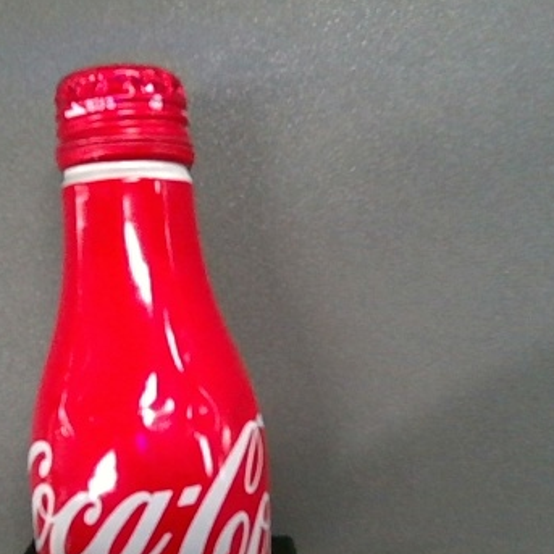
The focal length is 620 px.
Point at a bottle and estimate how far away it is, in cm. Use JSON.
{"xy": [149, 440], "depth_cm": 11.1}
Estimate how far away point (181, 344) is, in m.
0.12
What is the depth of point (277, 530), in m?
0.16
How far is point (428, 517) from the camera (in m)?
0.16
